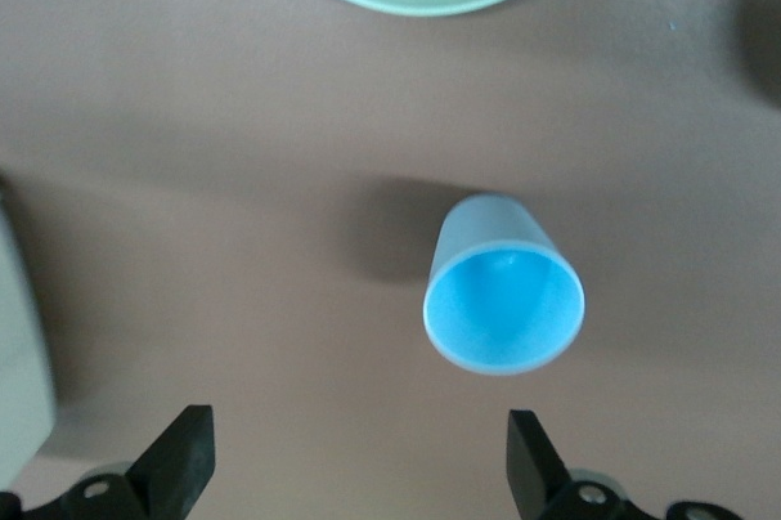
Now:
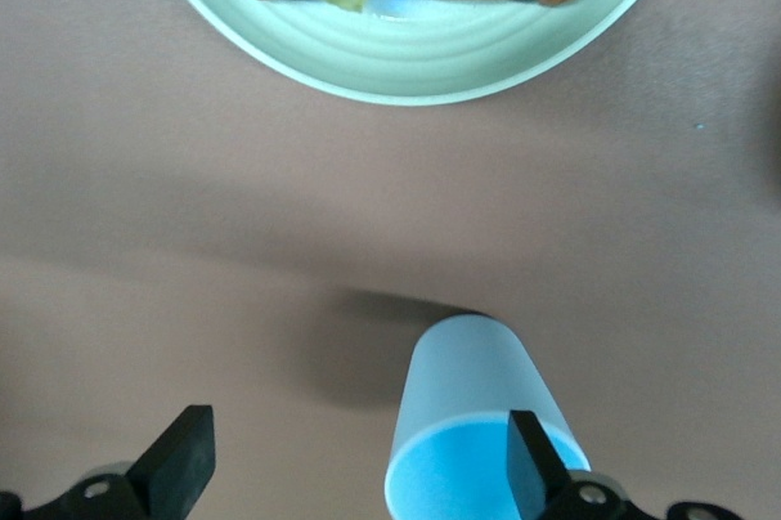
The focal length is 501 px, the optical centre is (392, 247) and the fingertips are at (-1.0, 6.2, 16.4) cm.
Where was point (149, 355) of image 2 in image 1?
[224, 250]
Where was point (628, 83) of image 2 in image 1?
out of view
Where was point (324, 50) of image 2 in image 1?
out of view
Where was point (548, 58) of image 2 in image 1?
out of view
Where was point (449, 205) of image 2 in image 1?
[465, 103]
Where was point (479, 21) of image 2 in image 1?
out of view
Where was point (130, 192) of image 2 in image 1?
[207, 105]
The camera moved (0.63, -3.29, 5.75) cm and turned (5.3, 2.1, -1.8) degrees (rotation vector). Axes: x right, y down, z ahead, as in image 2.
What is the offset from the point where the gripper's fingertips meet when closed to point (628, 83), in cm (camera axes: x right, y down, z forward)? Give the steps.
In image 1: out of view, so can't triangulate
Depth by eye ≈ 19.8 cm
Right of the camera = (x - centre x) × depth / focal length = (628 - 392) × 19.8 / 501 = 9.3 cm
Down from the camera = (y - centre y) × depth / focal length = (83 - 247) × 19.8 / 501 = -6.5 cm
From the fingertips = (right, down, depth) - fingertips = (9.3, -6.5, 19.8) - (-1.0, 6.2, 16.4) = (10.3, -12.7, 3.4) cm
Would the fingertips close on that exact spot? no
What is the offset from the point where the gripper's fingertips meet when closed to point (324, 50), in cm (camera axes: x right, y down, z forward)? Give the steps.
In image 1: out of view, so can't triangulate
Depth by eye ≈ 18.0 cm
Right of the camera = (x - centre x) × depth / focal length = (324 - 392) × 18.0 / 501 = -2.4 cm
Down from the camera = (y - centre y) × depth / focal length = (50 - 247) × 18.0 / 501 = -7.1 cm
From the fingertips = (right, down, depth) - fingertips = (-2.4, -7.1, 18.0) - (-1.0, 6.2, 16.4) = (-1.4, -13.3, 1.6) cm
Would the fingertips close on that exact spot? no
